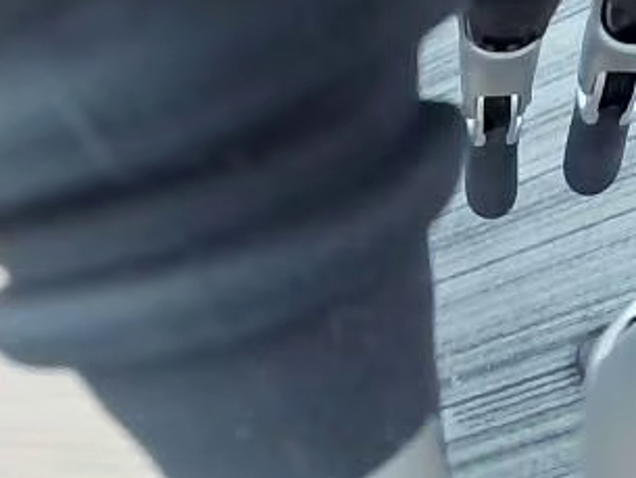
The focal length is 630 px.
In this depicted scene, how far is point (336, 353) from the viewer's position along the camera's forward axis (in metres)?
0.069

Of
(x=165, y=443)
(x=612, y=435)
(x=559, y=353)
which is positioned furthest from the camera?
(x=559, y=353)

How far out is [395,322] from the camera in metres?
0.073

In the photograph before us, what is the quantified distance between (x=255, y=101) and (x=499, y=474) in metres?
0.562

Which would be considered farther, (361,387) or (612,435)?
(612,435)

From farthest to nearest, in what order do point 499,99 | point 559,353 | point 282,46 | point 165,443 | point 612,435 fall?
point 559,353
point 499,99
point 612,435
point 165,443
point 282,46

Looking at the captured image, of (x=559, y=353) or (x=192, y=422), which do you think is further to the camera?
(x=559, y=353)

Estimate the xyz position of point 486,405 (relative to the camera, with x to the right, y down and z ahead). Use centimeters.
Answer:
(15.4, 15.3, 55.8)

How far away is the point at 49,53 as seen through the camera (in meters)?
0.069

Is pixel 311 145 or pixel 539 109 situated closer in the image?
pixel 311 145

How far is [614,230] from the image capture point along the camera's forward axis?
55.7cm

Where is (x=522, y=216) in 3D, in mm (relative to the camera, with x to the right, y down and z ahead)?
(191, -22, 587)

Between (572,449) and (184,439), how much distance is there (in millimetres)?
537

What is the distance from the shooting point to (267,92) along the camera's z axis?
0.174 feet

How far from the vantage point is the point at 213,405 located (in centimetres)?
6.9

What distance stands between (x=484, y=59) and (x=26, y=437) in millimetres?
500

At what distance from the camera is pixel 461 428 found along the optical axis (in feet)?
1.837

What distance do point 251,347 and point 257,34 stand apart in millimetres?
29

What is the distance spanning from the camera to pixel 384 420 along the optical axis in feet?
0.294

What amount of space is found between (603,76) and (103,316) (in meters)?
0.132

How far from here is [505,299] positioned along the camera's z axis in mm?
574

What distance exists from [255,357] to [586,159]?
0.516 ft

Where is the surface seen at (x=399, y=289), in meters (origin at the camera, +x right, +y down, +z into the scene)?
(0.009, 0.006, 0.071)
